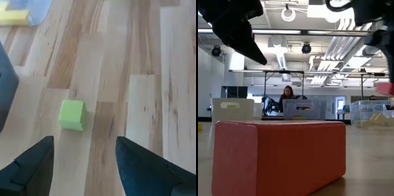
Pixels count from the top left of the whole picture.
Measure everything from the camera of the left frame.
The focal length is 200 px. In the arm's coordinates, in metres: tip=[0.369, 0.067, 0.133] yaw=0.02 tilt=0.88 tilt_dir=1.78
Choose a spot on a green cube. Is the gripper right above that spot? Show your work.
Green cube: pixel (72, 114)
Going straight down, the gripper lands at: (107, 186)
Error right in the image ~ -0.033 m
Error up in the image ~ 0.083 m
Image right, in the arm's axes = (cos(yaw), sin(yaw)) = (cos(0.02), sin(0.02)) = (1.000, 0.020)
Image up, in the arm's axes = (-sin(yaw), cos(yaw)) = (-0.020, 1.000)
Move = error right * image right + error up * image up = -0.033 * (1.000, 0.020) + 0.083 * (-0.020, 1.000) = (-0.035, 0.082) m
New position = tip + move = (0.369, 0.067) + (-0.035, 0.082) = (0.334, 0.149) m
Length of the move = sqrt((-0.035)**2 + 0.082**2) = 0.089 m
Lined up (within 0.02 m)? 0.089 >= 0.02, so no
